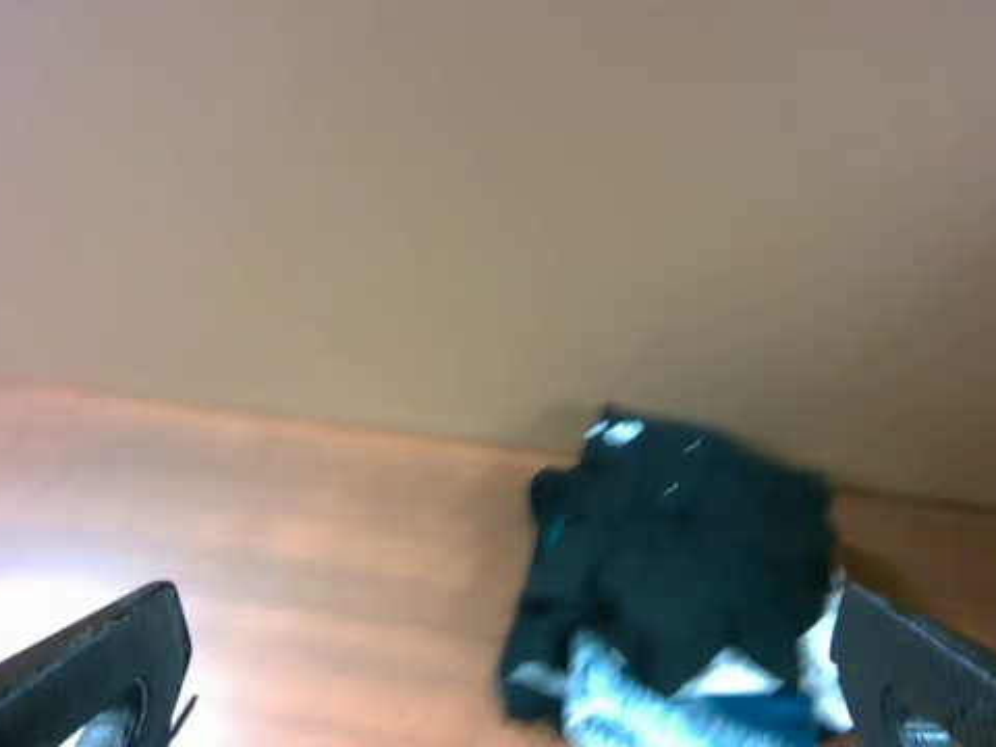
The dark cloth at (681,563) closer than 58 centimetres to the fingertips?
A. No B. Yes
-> B
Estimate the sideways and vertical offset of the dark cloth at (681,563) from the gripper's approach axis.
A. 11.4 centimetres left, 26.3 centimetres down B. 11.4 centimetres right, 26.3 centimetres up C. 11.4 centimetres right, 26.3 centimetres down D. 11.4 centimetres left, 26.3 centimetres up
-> C
